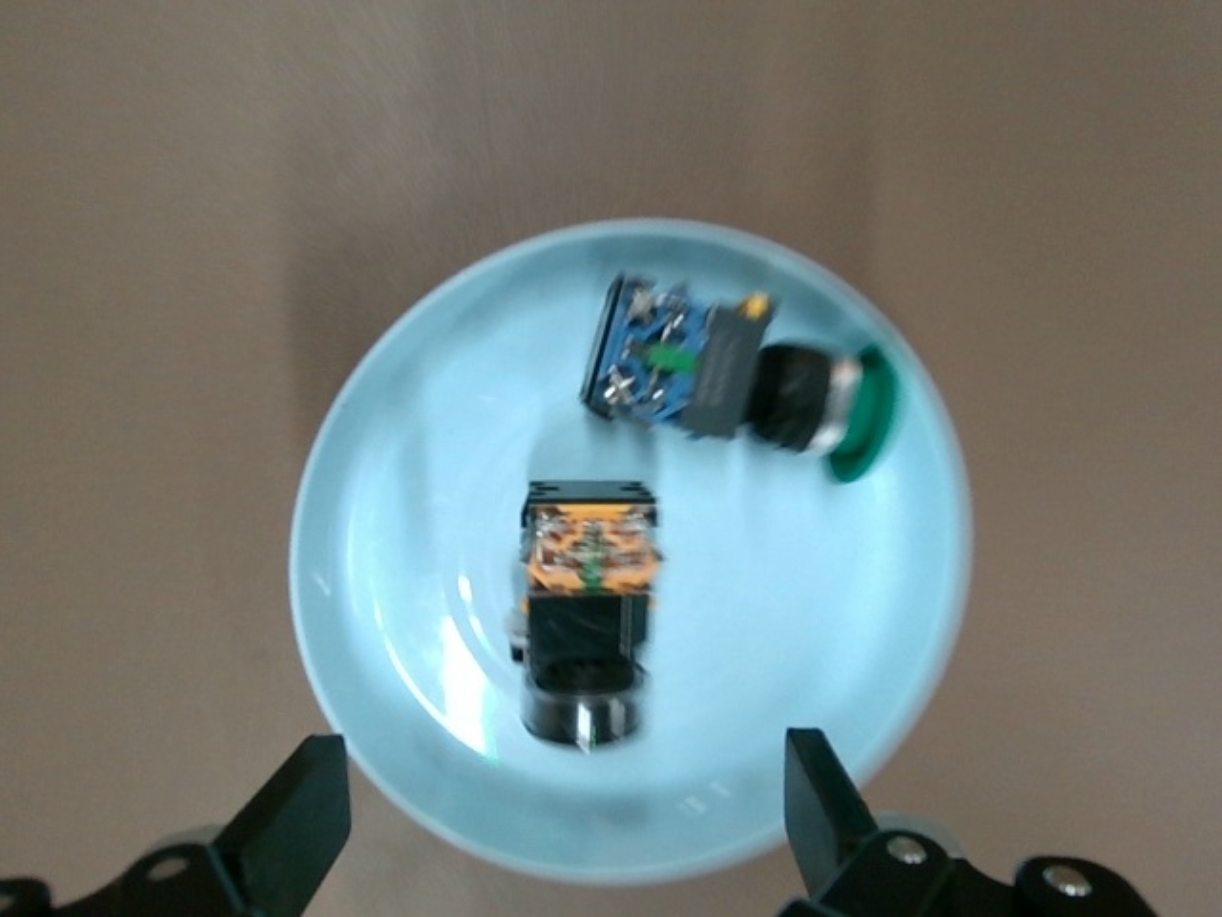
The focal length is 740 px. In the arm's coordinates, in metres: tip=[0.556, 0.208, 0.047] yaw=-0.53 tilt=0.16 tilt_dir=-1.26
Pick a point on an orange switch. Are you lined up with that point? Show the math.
Orange switch: at (589, 616)
Where the gripper would land: (563, 682)
Offset right in the picture: about 0.007 m
Offset up in the picture: about 0.017 m
Picture right, in the arm's axes = (cos(yaw), sin(yaw)) = (cos(-0.53), sin(-0.53)) = (0.863, -0.506)
Picture up, in the arm's axes = (-sin(yaw), cos(yaw)) = (0.506, 0.863)
Move = offset right * picture right + offset up * picture up = 0.007 * (0.863, -0.506) + 0.017 * (0.506, 0.863) = (0.015, 0.011) m
Goal = tip + move = (0.556, 0.208) + (0.015, 0.011) = (0.571, 0.219) m
Length of the move = sqrt(0.015^2 + 0.011^2) = 0.019 m
Lined up (within 0.02 m)? 0.019 < 0.02, so yes
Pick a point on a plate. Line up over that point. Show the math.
Plate: at (411, 480)
Where the gripper would land: (563, 682)
Offset right in the picture: about -0.039 m
Offset up in the picture: about 0.051 m
Picture right, in the arm's axes = (cos(yaw), sin(yaw)) = (cos(-0.53), sin(-0.53)) = (0.863, -0.506)
Picture up, in the arm's axes = (-sin(yaw), cos(yaw)) = (0.506, 0.863)
Move = offset right * picture right + offset up * picture up = -0.039 * (0.863, -0.506) + 0.051 * (0.506, 0.863) = (-0.008, 0.064) m
Goal = tip + move = (0.556, 0.208) + (-0.008, 0.064) = (0.548, 0.272) m
Length of the move = sqrt((-0.008)^2 + 0.064^2) = 0.064 m
Lined up to begin with (within 0.02 m)? 0.064 >= 0.02, so no
